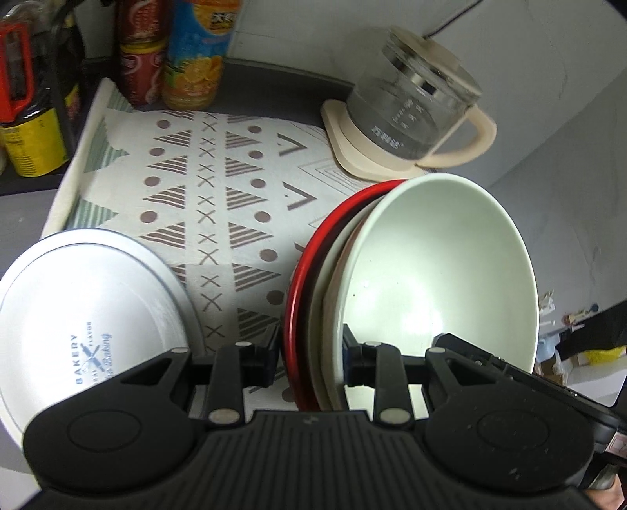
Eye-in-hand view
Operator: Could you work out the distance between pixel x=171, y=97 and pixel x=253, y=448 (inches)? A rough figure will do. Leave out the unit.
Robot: 16
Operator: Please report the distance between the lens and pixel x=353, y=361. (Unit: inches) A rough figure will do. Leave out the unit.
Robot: 4
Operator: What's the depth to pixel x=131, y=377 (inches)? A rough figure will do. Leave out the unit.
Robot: 3
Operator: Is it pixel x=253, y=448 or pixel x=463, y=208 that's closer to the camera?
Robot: pixel x=253, y=448
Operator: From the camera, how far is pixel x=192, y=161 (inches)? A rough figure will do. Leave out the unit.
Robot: 12
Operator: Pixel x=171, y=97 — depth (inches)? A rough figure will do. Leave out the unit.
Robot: 12
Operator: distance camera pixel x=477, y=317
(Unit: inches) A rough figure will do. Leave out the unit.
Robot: 7
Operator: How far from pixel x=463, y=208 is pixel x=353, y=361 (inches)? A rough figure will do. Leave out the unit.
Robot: 4
